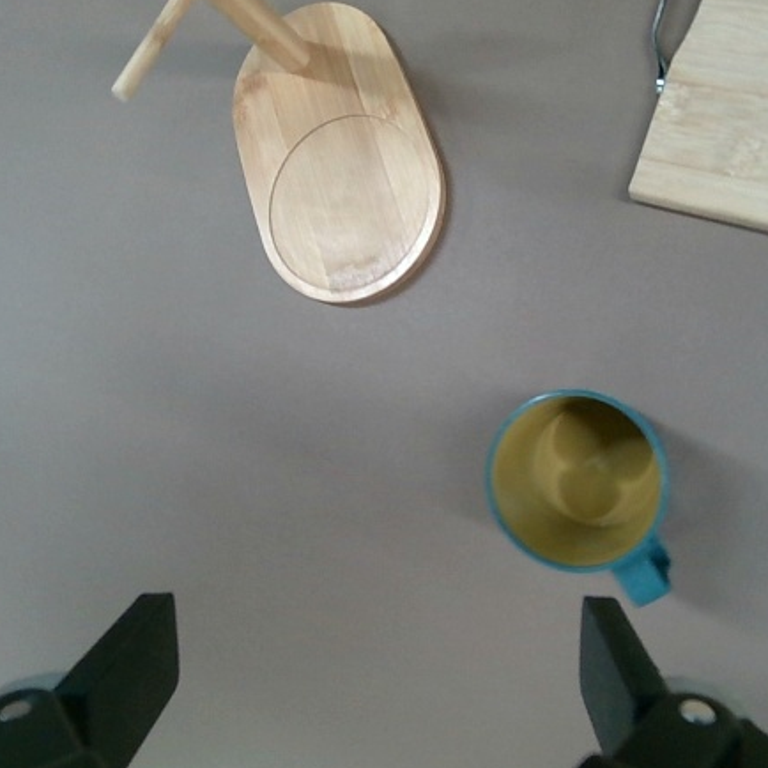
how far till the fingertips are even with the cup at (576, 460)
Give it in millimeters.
~240 millimeters.
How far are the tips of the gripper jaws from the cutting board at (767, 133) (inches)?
~13.3 inches.
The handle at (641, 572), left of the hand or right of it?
Right.
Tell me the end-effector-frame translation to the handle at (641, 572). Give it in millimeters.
Right: 110 millimeters / down: 40 millimeters / forward: 144 millimeters.
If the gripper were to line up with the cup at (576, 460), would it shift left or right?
Right.
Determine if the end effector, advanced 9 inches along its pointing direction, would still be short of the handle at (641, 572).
Nope.
